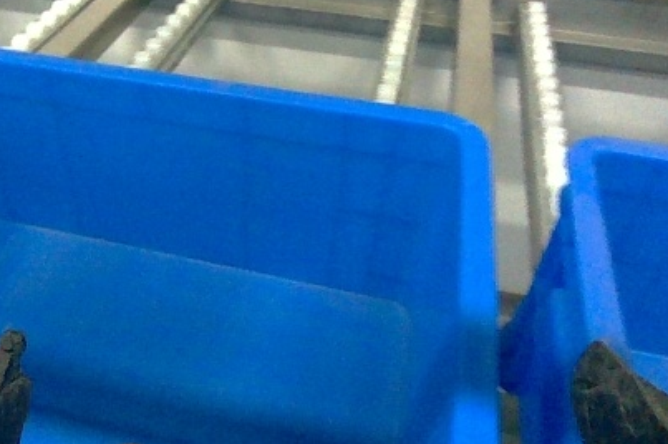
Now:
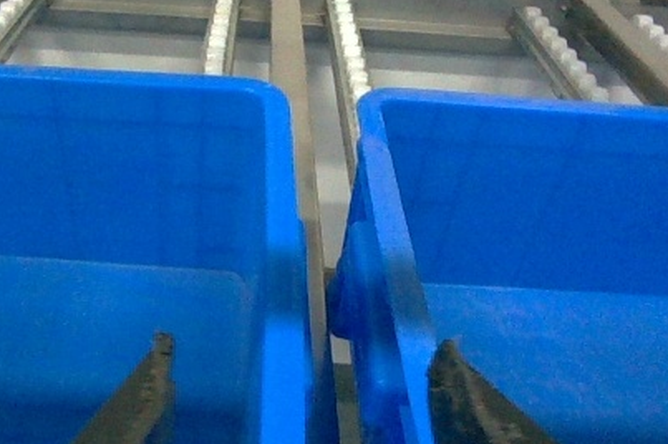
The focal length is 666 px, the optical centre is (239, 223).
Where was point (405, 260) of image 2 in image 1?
[614, 346]
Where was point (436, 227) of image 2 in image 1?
[635, 289]
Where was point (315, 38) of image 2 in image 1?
[502, 48]
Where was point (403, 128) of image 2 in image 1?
[616, 184]
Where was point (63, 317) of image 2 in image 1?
[227, 325]
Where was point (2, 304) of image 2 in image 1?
[170, 303]
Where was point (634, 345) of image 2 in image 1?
out of view
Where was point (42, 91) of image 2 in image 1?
[236, 109]
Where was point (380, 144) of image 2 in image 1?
[591, 205]
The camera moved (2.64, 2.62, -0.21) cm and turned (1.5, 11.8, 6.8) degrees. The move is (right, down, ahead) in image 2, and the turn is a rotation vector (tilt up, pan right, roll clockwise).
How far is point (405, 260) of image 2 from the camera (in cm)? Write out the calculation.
In image 1: (614, 346)
Lens distortion: small
Without the rotation = (614, 346) rotated by (-1.5, -11.8, -6.8) degrees = (463, 319)
Shift in y = 319 - 260 = 59 px
Pixels from centre = 319 - 223 = 96 px
Depth = (focal length * move down - pixels from centre * move ahead) / shift = (666 * 2.62 - 96 * (-0.21)) / 59 = (1744.92 - (-20.16)) / 59 = 1765.08 / 59 = 29.9 cm
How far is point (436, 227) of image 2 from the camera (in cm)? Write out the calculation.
In image 1: (635, 289)
Lens distortion: small
Without the rotation = (635, 289) rotated by (-1.5, -11.8, -6.8) degrees = (474, 264)
Shift in x = 474 - 436 = 38 px
Pixels from centre = 474 - 239 = 235 px
Depth = (focal length * move right - pixels from centre * move ahead) / shift = (666 * 2.64 - 235 * (-0.21)) / 38 = (1758.24 - (-49.35)) / 38 = 1807.59 / 38 = 47.6 cm
